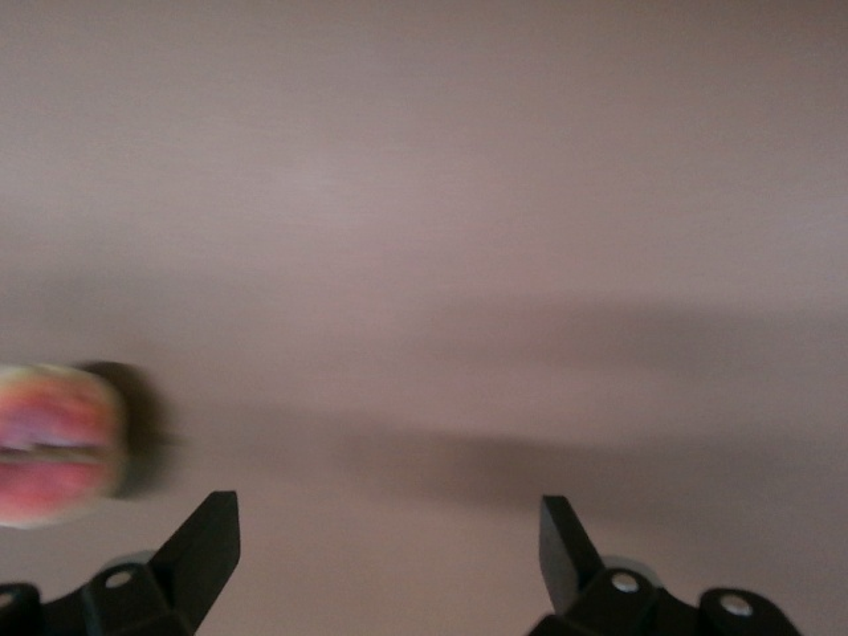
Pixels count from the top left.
**Question:** does the red fruit at column 62, row 453 fall within 0.4 m of gripper tips
Answer yes or no.
**Answer:** yes

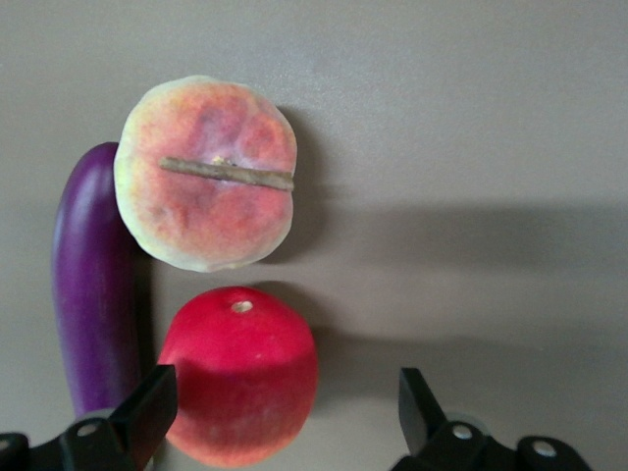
**Question:** does the peach at column 197, row 127 fall within 0.17 m of gripper tips
Answer yes or no.
**Answer:** yes

